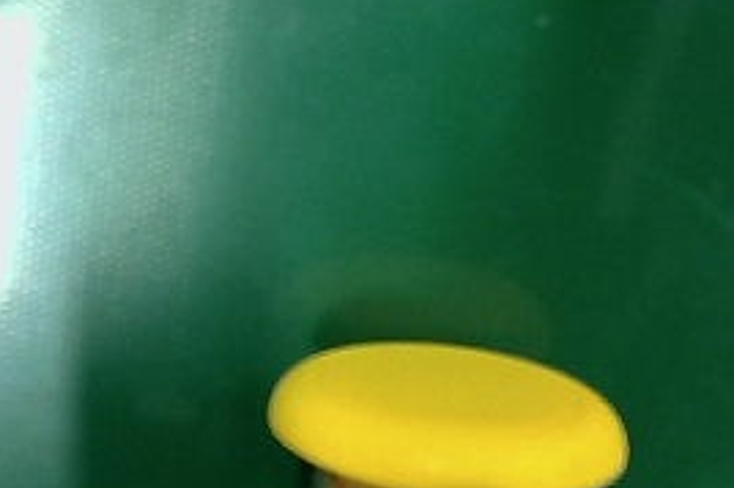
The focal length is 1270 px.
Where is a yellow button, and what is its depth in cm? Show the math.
Pixel: (494, 437)
Endpoints: (273, 407), (624, 468)
Size in pixels = √((624 - 273)² + (468 - 407)²) = 356 px
Real size ≈ 4.0 cm
Depth = focal length · real size / size in pixels = 1270 · 4.0 / 356 = 14.3 cm
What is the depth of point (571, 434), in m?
0.14
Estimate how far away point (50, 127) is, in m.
0.16
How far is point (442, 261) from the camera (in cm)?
15.9
